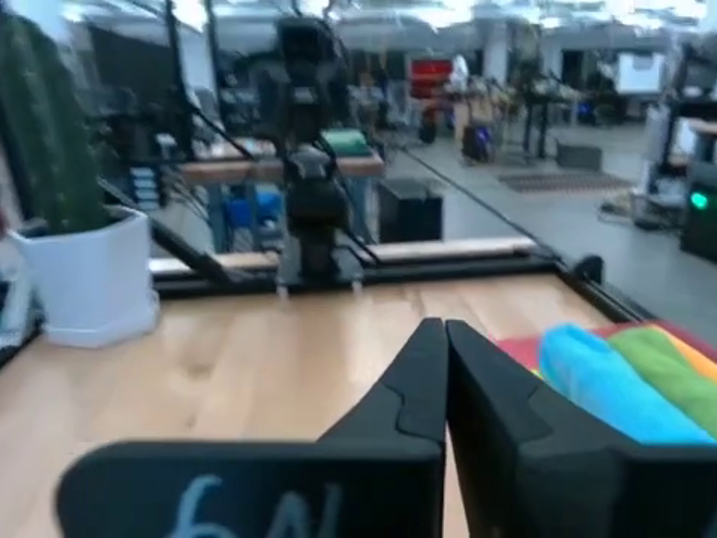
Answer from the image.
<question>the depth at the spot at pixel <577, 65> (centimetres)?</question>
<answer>522 cm.</answer>
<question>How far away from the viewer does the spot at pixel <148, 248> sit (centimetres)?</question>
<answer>61 cm.</answer>
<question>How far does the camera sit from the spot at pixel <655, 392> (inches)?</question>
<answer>12 in.</answer>
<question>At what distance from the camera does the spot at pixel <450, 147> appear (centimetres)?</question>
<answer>563 cm.</answer>
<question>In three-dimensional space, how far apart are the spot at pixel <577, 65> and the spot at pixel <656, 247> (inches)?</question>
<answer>109 in.</answer>
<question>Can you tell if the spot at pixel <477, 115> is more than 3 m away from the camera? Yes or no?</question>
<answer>Yes.</answer>
